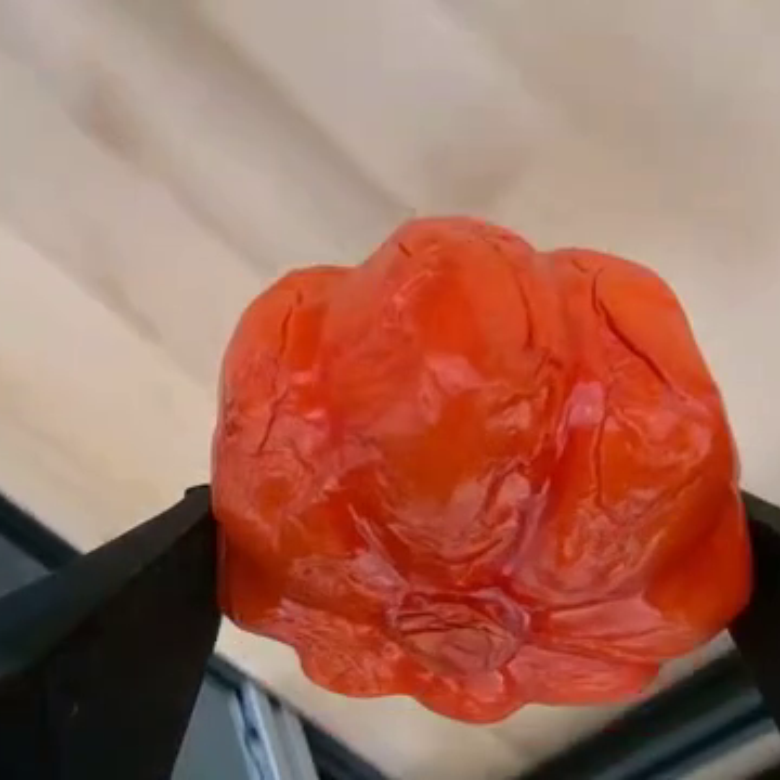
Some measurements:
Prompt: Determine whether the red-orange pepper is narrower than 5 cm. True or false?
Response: false

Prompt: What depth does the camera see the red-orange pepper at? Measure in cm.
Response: ~7.7 cm

